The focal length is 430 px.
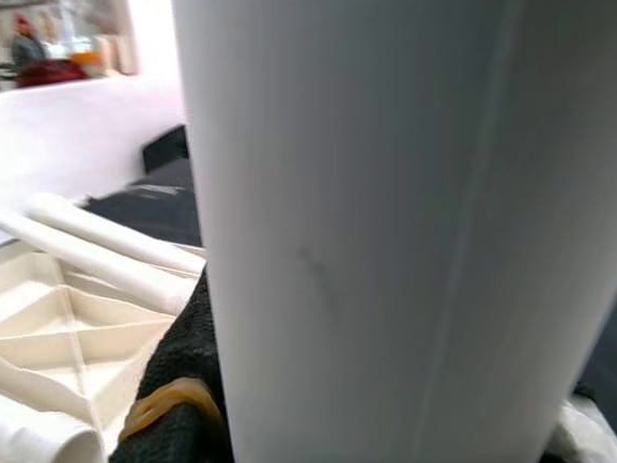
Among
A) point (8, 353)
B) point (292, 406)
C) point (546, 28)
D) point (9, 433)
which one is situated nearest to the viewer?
point (546, 28)

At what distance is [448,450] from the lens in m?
0.063

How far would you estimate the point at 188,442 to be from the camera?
2.59 inches

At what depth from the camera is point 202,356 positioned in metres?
0.071

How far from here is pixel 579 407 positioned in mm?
71

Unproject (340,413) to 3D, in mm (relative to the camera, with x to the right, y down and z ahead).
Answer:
(4, 25, 61)

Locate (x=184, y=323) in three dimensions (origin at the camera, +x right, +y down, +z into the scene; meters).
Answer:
(-0.022, 0.016, 0.076)

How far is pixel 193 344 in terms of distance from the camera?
0.236 feet

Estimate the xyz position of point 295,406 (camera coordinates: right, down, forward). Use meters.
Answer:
(-0.002, 0.025, 0.063)

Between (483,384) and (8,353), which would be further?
(8,353)

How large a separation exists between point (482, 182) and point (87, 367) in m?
0.411

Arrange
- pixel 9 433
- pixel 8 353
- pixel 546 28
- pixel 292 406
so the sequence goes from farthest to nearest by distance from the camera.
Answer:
pixel 8 353 > pixel 9 433 > pixel 292 406 > pixel 546 28

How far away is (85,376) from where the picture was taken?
14.36 inches

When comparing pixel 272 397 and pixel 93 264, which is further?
pixel 93 264

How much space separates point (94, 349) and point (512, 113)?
1.368ft

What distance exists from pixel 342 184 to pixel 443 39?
0.017 metres

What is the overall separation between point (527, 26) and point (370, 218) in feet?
0.079

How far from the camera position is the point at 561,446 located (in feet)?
0.224

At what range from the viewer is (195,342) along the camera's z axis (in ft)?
0.237

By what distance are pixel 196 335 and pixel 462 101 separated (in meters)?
0.055

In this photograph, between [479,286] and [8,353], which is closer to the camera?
[479,286]

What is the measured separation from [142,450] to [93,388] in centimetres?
33.8

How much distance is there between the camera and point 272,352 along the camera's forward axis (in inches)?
2.38
